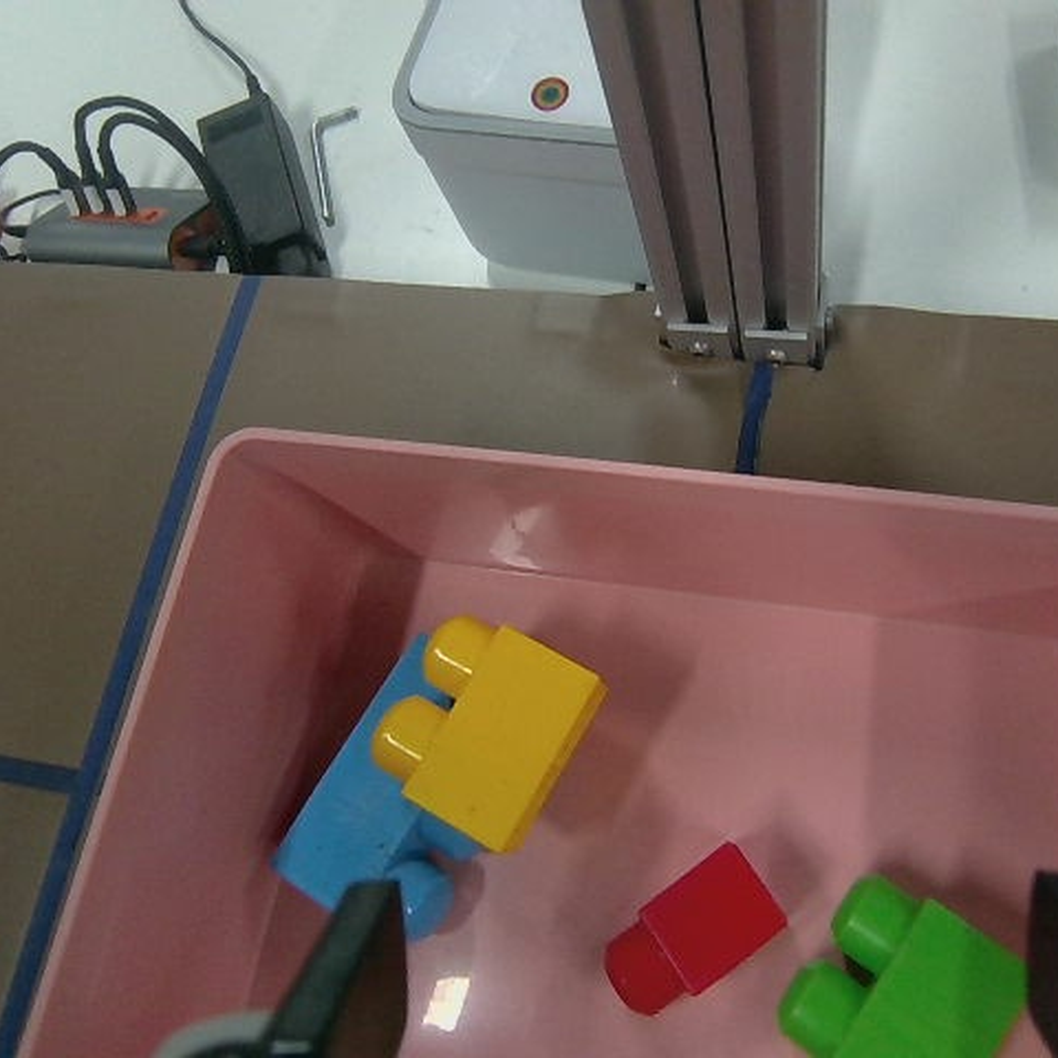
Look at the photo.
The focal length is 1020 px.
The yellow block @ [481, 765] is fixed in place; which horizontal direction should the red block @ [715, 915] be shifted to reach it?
left
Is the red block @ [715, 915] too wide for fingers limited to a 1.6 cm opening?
yep
